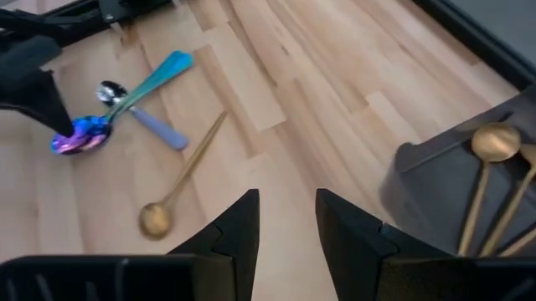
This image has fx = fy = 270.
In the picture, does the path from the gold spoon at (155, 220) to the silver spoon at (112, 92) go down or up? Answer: up
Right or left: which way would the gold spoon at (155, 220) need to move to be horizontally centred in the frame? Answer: right
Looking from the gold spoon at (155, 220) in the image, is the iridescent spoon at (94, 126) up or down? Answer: up
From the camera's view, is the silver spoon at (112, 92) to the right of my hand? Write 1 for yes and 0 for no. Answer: 0
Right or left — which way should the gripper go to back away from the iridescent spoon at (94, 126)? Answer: right
